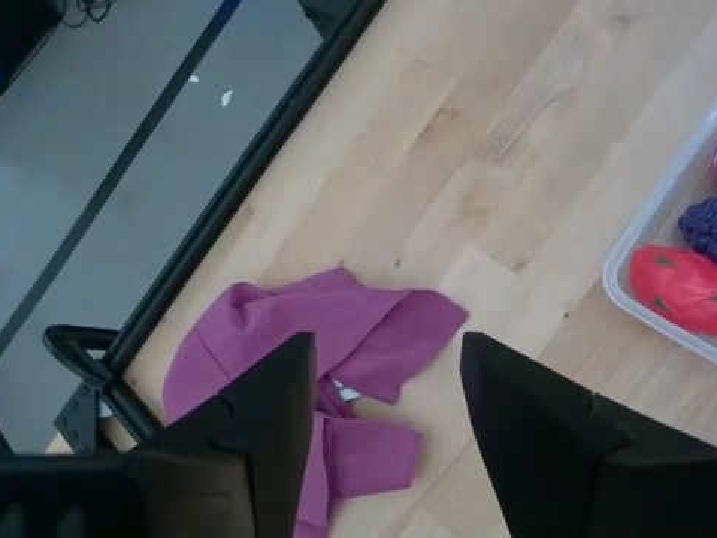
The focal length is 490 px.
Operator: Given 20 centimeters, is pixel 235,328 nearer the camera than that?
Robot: no
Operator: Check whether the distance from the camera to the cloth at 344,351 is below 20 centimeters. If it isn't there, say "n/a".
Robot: no
